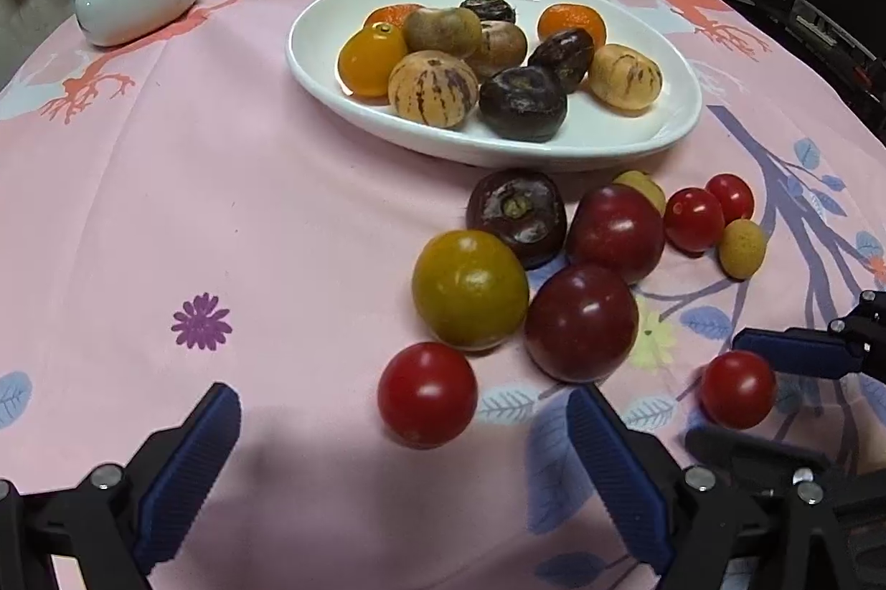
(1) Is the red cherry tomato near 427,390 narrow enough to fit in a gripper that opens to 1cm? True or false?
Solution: False
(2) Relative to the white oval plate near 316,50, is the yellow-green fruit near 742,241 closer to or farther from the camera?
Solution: Closer
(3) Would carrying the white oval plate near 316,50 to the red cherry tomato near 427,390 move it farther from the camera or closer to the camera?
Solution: Closer
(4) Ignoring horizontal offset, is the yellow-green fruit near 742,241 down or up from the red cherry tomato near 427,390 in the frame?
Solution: Up
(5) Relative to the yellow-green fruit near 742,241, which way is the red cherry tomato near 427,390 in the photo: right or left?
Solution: Left
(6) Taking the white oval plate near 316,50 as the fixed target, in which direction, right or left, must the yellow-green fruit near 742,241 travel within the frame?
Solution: Left
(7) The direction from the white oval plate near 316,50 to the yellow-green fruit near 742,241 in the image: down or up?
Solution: Down
